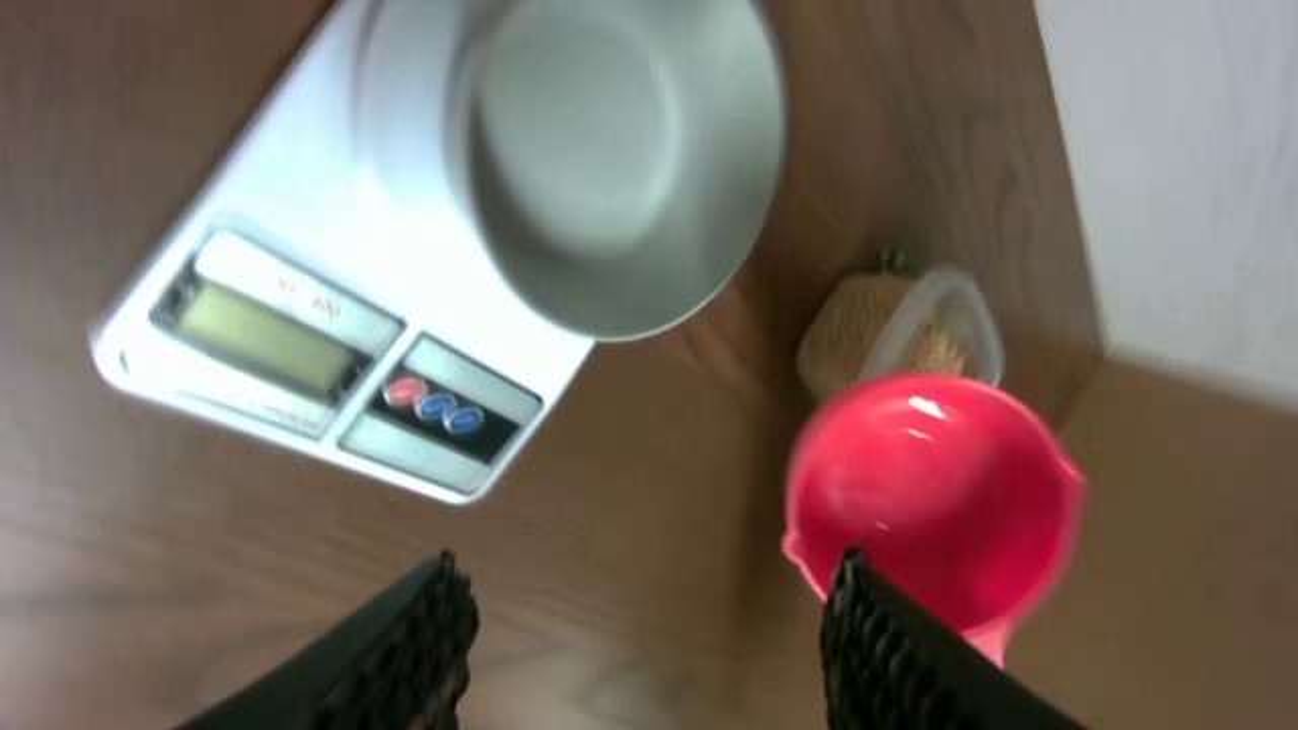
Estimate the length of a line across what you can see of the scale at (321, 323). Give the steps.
Physical span ≈ 15.1 cm
Opposite edges: (238, 140), (568, 383)
Apparent span = √((568 − 238)² + (383 − 140)²) = 410 px
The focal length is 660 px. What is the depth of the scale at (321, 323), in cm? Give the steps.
Depth = focal length × physical span / apparent span = 660 × 15.1 / 410 = 24.3 cm
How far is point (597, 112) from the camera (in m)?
0.236
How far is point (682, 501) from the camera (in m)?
0.416
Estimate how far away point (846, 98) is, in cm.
37.5
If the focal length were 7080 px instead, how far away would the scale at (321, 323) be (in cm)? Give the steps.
Depth = focal length × physical span / apparent span = 7080 × 15.1 / 410 = 260.8 cm
